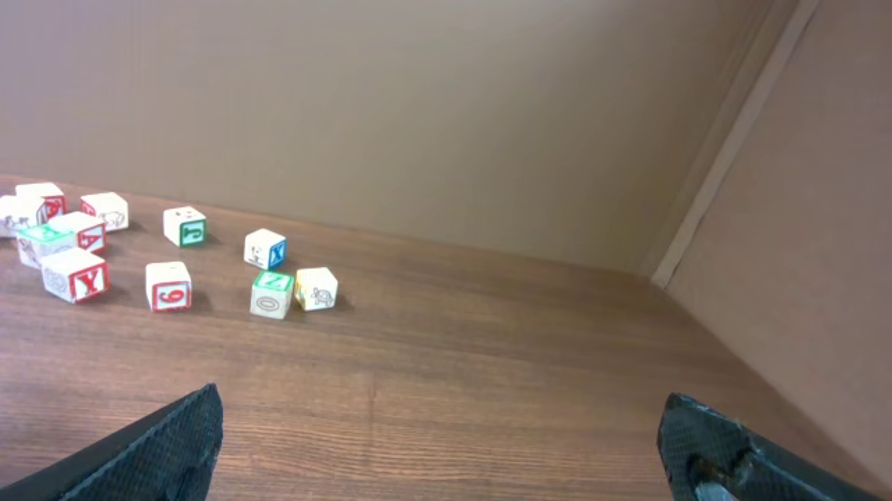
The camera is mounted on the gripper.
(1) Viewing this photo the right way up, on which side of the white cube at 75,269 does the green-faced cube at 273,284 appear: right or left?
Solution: Right.
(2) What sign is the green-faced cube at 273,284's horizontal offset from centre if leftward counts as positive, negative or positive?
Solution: Positive.
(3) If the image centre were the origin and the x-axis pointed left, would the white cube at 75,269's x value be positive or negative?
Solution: Positive.
